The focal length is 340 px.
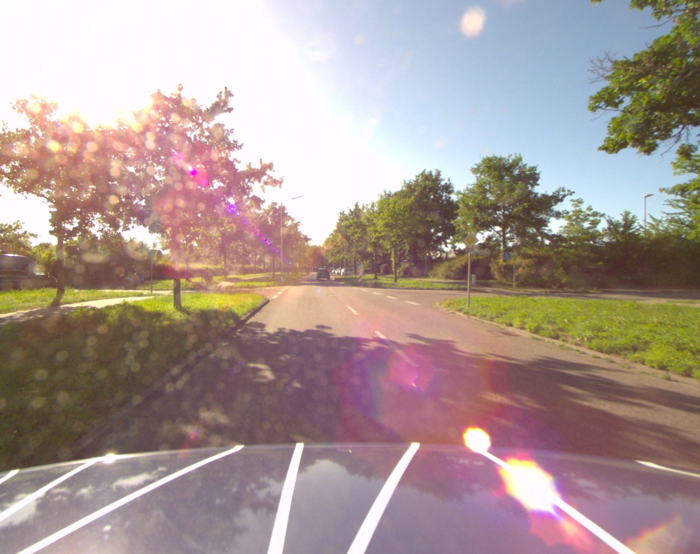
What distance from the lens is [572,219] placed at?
1286 inches

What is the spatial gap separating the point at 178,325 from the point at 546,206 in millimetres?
27611

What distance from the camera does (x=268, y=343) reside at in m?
7.64

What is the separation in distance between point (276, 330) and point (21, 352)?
5.43m

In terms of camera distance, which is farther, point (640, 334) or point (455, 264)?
point (455, 264)

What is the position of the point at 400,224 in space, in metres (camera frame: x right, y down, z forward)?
(3.97, -4.44, 30.11)

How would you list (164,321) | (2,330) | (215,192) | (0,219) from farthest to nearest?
(0,219)
(215,192)
(164,321)
(2,330)

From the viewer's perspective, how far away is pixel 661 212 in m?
32.4

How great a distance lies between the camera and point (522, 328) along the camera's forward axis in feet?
32.1

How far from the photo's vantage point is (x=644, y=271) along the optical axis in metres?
31.0

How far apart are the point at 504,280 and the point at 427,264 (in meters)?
17.9

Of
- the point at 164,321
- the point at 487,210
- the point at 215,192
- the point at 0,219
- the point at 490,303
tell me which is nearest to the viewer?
the point at 164,321

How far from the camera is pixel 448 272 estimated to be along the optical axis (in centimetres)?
3915

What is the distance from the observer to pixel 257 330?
30.2ft

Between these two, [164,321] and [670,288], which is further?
[670,288]

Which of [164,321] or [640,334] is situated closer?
[640,334]

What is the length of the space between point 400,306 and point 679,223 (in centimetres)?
2861

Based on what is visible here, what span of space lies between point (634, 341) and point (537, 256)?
2338 centimetres

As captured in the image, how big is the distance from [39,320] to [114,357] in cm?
578

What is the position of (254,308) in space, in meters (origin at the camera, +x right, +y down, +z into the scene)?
(-3.78, 1.21, 12.83)

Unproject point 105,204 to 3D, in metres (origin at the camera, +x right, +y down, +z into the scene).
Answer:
(-7.89, -2.33, 9.87)

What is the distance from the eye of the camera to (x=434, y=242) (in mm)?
45329

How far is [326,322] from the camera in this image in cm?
1048
